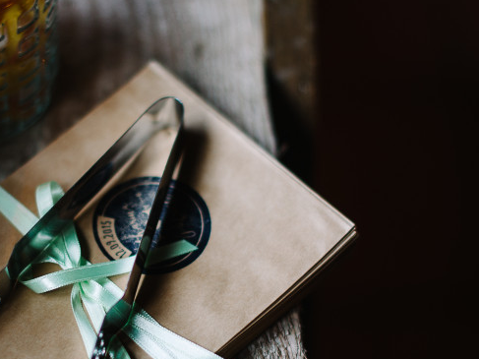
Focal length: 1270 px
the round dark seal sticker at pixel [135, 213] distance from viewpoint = 55 centimeters
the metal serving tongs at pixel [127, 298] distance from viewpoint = 51 centimeters
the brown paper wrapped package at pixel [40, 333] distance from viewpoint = 52 centimeters
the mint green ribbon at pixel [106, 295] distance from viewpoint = 52 centimeters
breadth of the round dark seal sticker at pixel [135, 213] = 5 centimeters
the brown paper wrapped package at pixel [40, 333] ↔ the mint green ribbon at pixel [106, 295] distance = 3 centimeters
